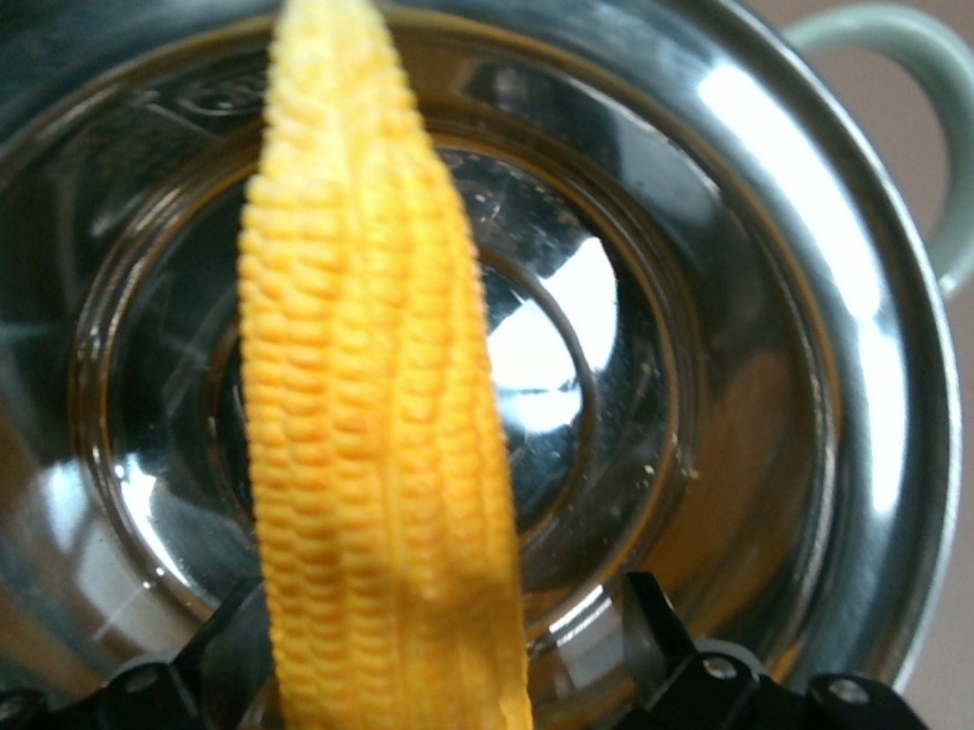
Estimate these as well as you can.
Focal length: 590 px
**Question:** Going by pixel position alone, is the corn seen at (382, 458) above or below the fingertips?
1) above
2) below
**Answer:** 1

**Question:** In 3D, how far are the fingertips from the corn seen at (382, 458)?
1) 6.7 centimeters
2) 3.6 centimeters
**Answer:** 1

